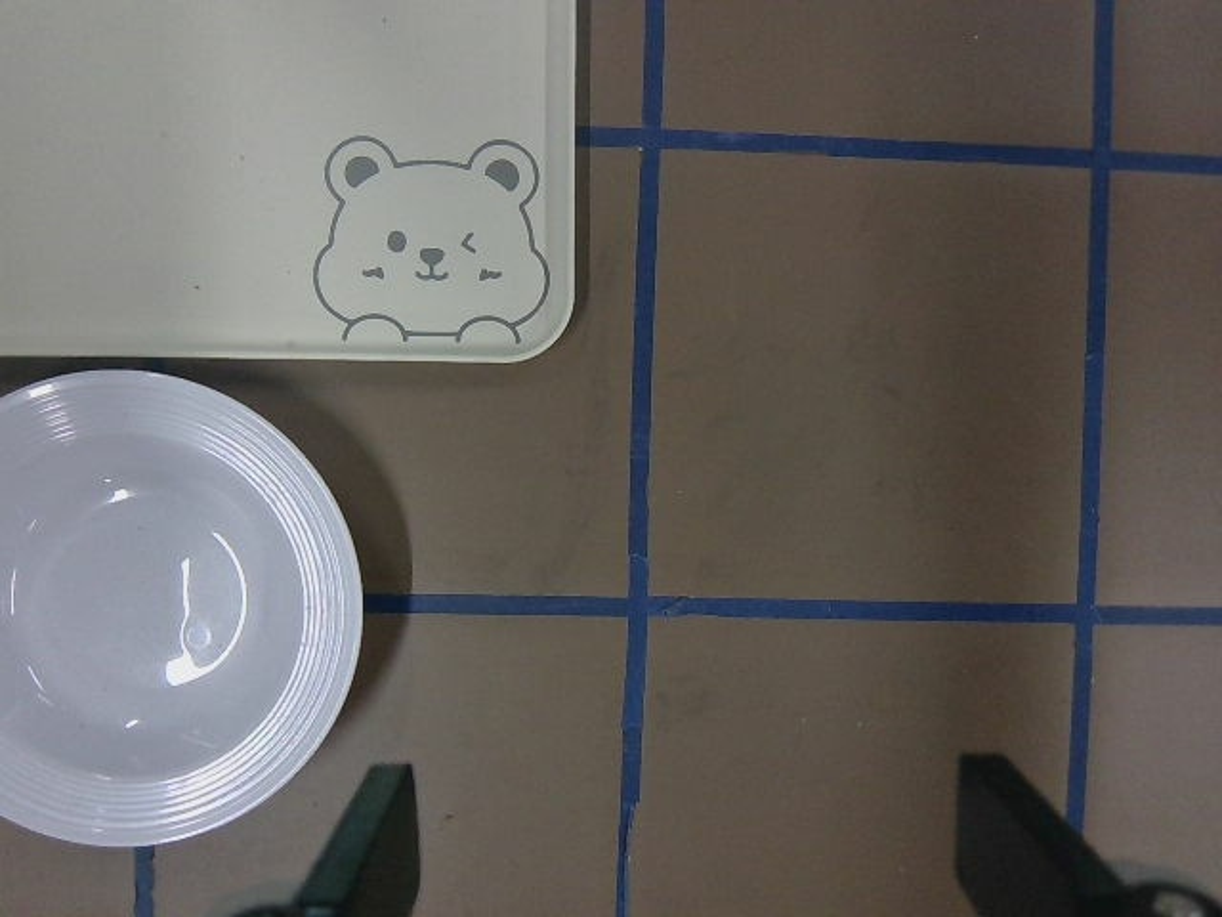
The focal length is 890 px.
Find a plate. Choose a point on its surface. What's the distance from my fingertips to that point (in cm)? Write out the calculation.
Where the fingertips would meet: at (680, 778), depth ≈ 16.0 cm
Plate: at (163, 614), depth ≈ 44.1 cm
Forward = object depth - fingertip depth = 44.1 - 16.0 = 28.1 cm
Right of the fingertips ≈ -23.6 cm
Down from the fingertips ≈ 2.0 cm
Total distance = √(forward² + right² + down²) = √(28.1² + (-23.6)² + 2.0²) = 36.8 cm
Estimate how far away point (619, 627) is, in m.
0.46
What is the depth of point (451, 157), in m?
0.44
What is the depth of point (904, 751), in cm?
47.0
